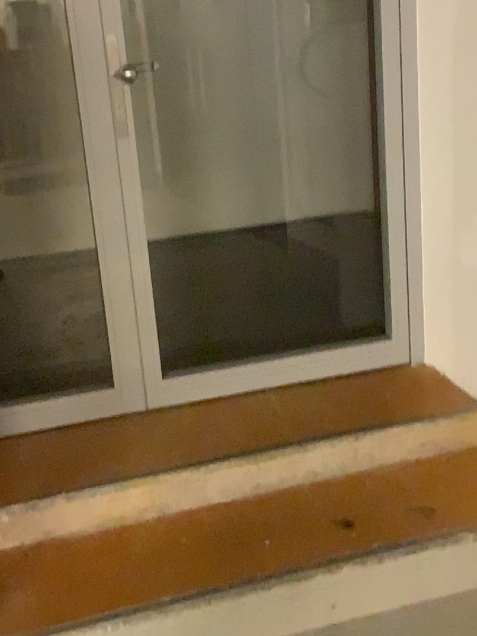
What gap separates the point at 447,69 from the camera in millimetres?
2717

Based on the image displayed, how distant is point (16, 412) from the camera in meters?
2.90

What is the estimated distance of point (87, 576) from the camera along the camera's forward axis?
7.83 ft

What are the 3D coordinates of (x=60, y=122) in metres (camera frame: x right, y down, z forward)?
(-0.91, -1.00, 4.78)

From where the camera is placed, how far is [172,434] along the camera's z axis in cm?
273

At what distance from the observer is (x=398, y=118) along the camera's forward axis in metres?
2.84

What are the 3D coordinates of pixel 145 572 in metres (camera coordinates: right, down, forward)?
(-0.23, 0.63, 2.39)

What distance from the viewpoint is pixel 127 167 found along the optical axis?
2.75 metres

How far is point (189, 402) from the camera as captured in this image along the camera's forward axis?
2.88 m

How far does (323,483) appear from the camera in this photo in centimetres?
270

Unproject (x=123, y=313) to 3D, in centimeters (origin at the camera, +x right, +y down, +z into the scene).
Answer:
(-35, -1, 287)

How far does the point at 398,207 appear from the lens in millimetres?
2936
